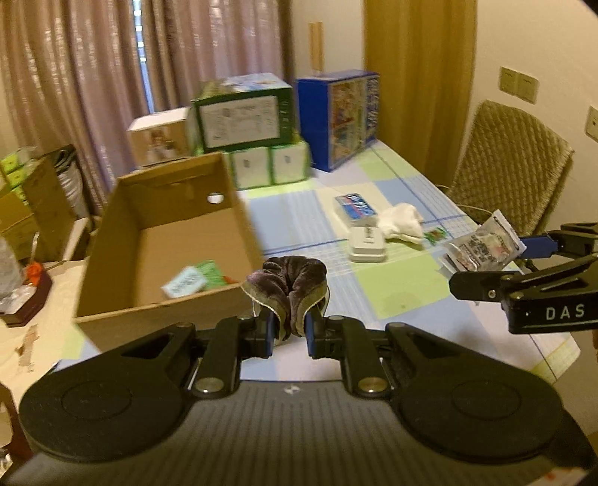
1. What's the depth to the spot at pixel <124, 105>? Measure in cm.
The depth is 123.2 centimetres.
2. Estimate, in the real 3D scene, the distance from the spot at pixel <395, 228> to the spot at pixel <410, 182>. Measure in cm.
Close to 23.5 centimetres.
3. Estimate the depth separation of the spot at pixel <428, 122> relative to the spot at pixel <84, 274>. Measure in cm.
I'd say 62.3 centimetres.
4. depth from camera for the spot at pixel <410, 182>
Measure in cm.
Roughly 62.7 centimetres from the viewpoint.
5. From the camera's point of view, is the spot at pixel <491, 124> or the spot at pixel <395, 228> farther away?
I think the spot at pixel <491, 124>.
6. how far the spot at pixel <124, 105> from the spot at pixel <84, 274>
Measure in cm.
Straight line: 143.4 centimetres.
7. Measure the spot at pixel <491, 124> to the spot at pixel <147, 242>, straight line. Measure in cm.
Around 109.1 centimetres.
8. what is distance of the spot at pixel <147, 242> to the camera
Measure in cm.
About 49.3 centimetres.
